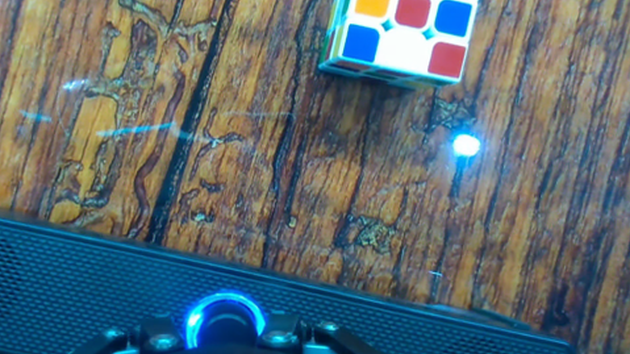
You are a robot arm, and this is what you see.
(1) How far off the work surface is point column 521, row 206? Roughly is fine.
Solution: approximately 0 inches
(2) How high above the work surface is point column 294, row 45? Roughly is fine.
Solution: approximately 0 inches
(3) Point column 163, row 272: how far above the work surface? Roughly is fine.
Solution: approximately 2 inches
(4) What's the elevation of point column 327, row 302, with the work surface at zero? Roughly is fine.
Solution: approximately 2 inches
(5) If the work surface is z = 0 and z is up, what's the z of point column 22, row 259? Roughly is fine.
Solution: approximately 2 inches
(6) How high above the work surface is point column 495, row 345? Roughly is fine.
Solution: approximately 2 inches
